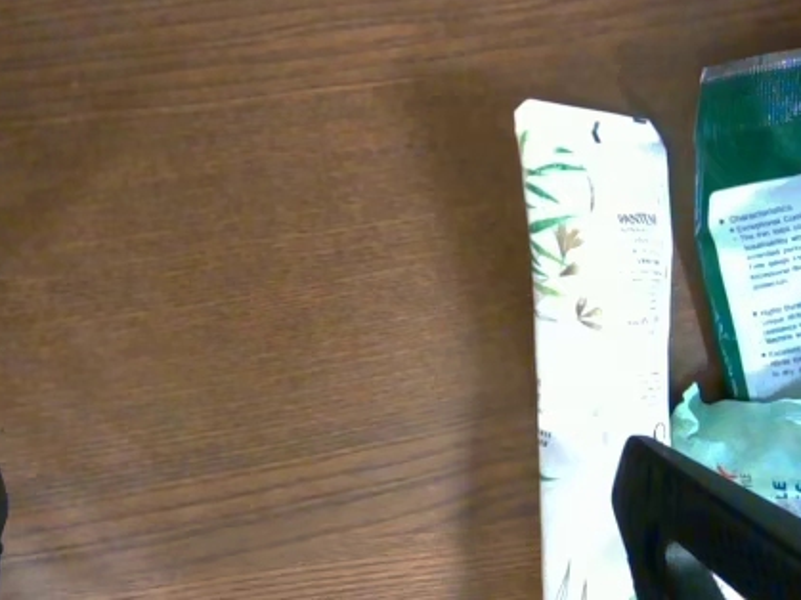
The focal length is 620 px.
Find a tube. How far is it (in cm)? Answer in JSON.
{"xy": [599, 297], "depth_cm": 18.8}
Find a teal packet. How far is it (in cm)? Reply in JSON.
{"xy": [790, 448], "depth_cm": 20.4}
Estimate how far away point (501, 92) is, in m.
0.239
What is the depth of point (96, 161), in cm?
24.1
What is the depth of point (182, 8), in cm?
24.3
